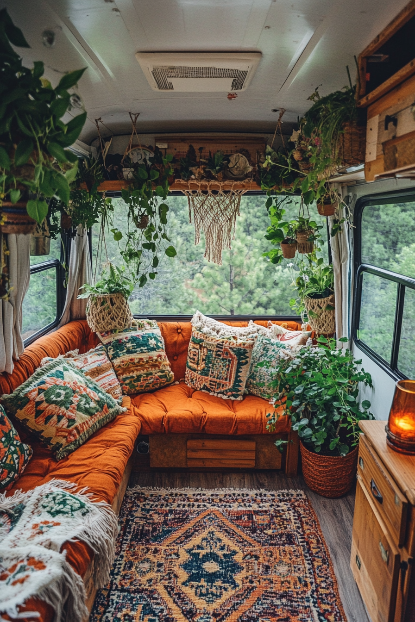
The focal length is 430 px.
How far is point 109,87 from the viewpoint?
2158mm

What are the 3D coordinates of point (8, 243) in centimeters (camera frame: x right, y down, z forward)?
(-103, -35, 219)

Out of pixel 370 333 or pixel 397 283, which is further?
pixel 370 333

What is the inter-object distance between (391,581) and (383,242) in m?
1.87

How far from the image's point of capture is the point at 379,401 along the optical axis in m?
2.66

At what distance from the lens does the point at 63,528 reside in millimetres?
1725

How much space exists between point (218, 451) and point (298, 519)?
2.11 feet

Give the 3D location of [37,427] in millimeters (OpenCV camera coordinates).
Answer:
(-895, 614, 2244)

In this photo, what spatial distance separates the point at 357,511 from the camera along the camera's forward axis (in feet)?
6.60

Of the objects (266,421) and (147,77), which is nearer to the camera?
(147,77)

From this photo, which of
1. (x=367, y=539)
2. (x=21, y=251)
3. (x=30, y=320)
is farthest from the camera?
(x=30, y=320)

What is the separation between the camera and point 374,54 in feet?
5.24

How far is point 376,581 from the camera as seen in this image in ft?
5.59

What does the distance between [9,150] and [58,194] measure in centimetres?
16

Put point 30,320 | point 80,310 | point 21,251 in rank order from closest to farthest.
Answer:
point 21,251, point 30,320, point 80,310

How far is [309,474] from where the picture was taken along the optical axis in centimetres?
268

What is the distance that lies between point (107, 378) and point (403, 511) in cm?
202

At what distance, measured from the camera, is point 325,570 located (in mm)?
2125

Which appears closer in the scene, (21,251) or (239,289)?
(21,251)

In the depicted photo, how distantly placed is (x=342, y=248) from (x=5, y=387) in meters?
2.33

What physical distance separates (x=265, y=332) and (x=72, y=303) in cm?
155

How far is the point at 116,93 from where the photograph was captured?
7.44ft

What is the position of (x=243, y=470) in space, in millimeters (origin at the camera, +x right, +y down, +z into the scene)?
(246, 1092, 2914)
